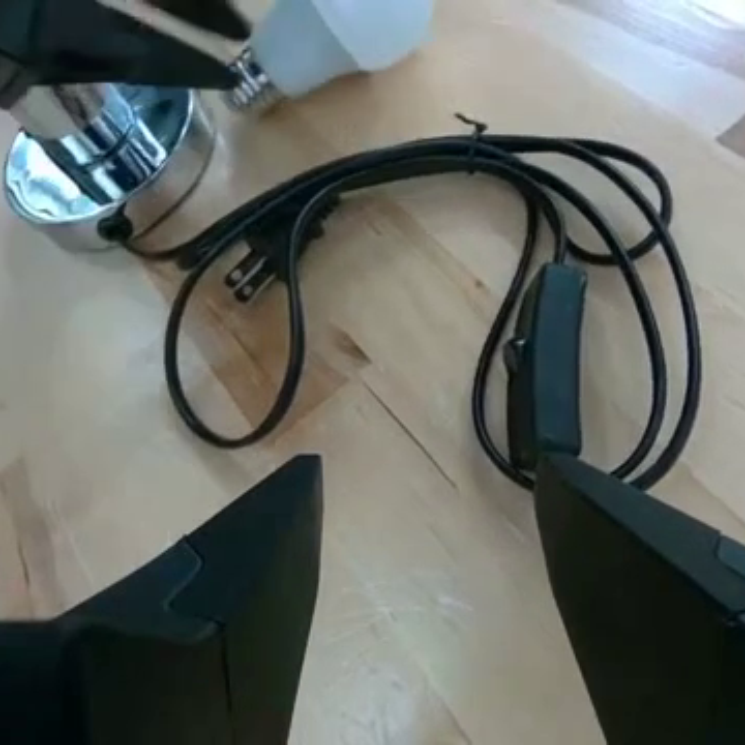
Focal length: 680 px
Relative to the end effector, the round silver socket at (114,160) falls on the left.
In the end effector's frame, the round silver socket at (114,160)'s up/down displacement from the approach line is 1.5 inches up.
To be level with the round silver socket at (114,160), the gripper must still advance 7.5 inches.
